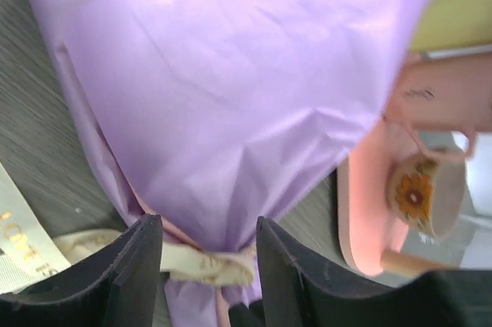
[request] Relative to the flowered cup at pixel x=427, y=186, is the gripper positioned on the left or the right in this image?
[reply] Left
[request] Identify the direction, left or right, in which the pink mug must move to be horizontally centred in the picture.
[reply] Left
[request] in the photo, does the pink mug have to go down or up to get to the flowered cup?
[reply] Down
